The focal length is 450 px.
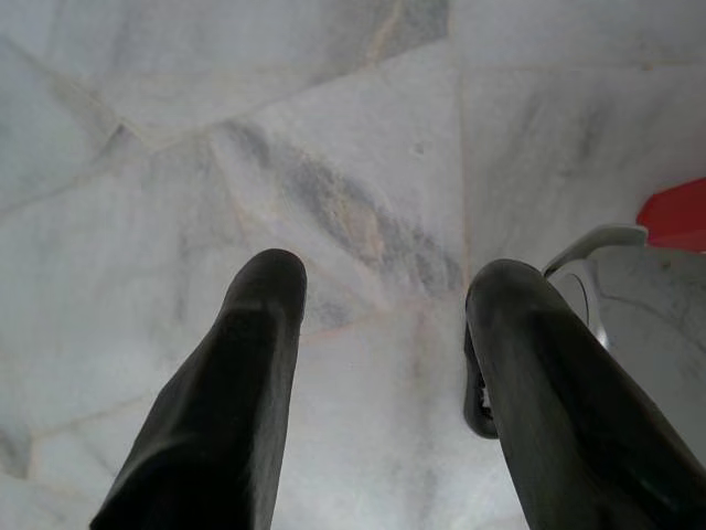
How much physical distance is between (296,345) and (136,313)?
2.040 feet

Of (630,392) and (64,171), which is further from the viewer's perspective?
(64,171)

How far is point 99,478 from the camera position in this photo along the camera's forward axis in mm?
642

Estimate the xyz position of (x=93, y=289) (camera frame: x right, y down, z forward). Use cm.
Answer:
(-37.9, 3.5, 64.3)

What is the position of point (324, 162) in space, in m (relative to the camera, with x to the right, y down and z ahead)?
(-0.042, -0.141, 0.613)

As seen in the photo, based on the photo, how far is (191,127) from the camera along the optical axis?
0.63 m

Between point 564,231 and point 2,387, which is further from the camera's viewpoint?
point 2,387

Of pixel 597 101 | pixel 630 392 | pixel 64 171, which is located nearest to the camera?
pixel 630 392

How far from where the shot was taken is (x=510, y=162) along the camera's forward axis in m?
0.60

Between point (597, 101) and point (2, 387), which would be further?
point (2, 387)

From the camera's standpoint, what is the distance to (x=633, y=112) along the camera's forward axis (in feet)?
1.92

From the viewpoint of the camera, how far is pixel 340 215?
61.1 cm

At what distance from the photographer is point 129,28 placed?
0.64m

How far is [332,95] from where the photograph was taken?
61.3 cm

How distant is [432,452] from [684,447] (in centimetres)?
58.8

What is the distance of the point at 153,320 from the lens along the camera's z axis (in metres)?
0.64

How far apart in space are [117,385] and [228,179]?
338 millimetres

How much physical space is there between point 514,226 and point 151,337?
0.53 meters

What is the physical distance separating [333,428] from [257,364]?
581mm

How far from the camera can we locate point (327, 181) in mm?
613

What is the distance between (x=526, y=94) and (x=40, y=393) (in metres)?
0.81

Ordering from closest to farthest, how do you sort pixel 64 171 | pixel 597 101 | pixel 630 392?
pixel 630 392 → pixel 597 101 → pixel 64 171

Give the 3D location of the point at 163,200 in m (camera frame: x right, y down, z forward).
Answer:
(-0.272, -0.092, 0.632)
